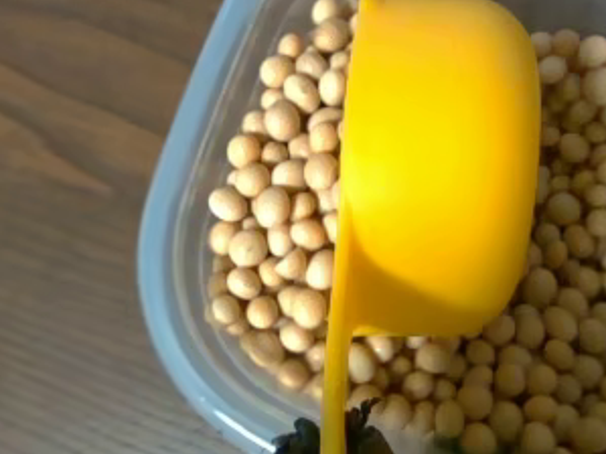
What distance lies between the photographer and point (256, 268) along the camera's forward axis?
13.2cm

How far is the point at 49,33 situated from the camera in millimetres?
225

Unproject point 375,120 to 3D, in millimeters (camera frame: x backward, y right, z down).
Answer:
(-105, 12, -17)

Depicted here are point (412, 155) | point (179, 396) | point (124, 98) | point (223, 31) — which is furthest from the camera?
point (124, 98)

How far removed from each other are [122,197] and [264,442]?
116 millimetres

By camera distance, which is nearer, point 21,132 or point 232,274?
point 232,274

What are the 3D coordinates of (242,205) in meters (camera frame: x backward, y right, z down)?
(-0.132, -0.012, -0.004)

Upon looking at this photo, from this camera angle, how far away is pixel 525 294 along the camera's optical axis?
13.4 centimetres

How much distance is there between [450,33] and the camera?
4.33 inches

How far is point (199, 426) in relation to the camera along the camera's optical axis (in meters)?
0.187

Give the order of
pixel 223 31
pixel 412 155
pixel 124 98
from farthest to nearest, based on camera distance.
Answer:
pixel 124 98
pixel 223 31
pixel 412 155

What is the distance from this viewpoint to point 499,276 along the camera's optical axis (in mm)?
107

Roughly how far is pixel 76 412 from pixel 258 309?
99 mm

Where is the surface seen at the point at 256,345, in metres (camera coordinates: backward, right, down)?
(-0.125, -0.009, 0.023)

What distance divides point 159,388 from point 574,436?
11.8 centimetres

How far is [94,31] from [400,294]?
6.34 inches

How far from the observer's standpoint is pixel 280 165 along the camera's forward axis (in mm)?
136

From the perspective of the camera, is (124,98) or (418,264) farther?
(124,98)

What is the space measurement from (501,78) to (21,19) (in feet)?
0.603

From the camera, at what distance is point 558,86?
0.471 feet

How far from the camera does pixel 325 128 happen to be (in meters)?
0.138

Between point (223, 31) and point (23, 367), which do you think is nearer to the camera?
point (223, 31)

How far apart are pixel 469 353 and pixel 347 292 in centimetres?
4.0
